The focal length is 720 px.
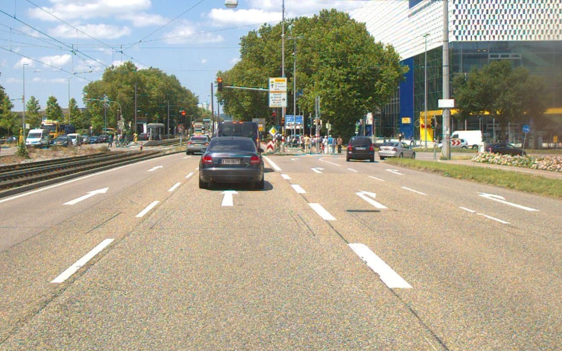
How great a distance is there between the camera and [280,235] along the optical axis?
36.2ft

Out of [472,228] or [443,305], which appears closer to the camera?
[443,305]

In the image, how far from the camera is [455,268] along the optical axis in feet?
27.8

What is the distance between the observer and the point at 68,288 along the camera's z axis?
7.01 meters

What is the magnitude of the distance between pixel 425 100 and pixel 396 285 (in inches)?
2909

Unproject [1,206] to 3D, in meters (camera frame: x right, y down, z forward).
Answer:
(-5.81, 0.62, 14.75)

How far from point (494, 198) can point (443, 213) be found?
4.31 m

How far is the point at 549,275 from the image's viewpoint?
8.21 meters

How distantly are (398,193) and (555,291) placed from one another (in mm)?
11893

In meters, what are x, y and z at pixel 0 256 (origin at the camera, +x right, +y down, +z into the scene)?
(-3.50, 0.96, 8.85)

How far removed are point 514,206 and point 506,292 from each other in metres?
9.70

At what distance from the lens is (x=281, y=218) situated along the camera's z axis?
13.4m

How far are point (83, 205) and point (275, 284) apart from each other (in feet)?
29.5

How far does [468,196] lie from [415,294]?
41.3 feet

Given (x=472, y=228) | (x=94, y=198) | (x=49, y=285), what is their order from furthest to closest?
(x=94, y=198), (x=472, y=228), (x=49, y=285)

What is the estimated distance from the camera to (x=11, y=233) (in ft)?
35.9

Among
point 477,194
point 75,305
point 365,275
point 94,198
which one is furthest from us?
point 477,194

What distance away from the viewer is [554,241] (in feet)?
35.6

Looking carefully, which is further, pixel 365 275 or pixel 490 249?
pixel 490 249

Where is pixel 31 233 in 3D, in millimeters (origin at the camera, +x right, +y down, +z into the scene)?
(-3854, 853, 10971)

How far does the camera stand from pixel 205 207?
1506 cm

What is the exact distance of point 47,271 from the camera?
25.9 feet

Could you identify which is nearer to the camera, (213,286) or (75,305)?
(75,305)
